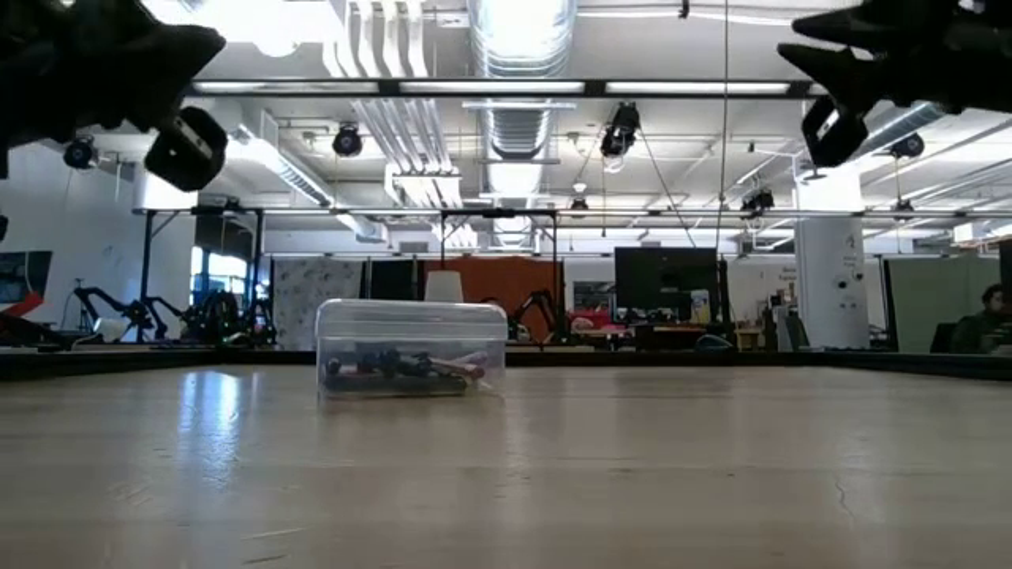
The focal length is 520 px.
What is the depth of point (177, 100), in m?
0.379
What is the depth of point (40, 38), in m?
0.358
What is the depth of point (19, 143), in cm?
37.8
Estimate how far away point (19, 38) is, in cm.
37.6
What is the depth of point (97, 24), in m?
0.324
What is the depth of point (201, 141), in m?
0.432
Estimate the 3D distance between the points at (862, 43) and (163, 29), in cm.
47.1
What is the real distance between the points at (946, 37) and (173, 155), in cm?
55.8
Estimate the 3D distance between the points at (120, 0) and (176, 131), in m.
0.097
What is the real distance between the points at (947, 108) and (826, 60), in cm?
10.0
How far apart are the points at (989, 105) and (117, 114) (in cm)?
63.8
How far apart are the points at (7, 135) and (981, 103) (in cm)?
71.0
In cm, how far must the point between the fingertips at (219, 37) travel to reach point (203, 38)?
1.1
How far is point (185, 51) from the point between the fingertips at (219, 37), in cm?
2.3
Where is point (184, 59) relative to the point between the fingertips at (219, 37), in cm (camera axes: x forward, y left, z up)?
0.1, 2.3, -1.4
